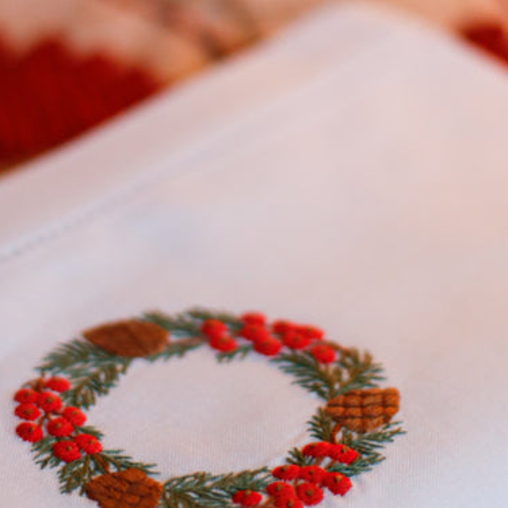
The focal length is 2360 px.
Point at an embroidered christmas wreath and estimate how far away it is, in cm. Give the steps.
Position in the image: (203, 492)
Opposite edges: (18, 416), (394, 416)
Size in pixels = 394 - 18 = 376 px
True size ~ 5.0 cm
Distance from the camera = focal length * true size / size in pixels = 2360 * 5.0 / 376 = 31.4 cm
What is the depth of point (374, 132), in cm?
37.3
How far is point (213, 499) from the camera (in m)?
0.301
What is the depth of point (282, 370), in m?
0.323
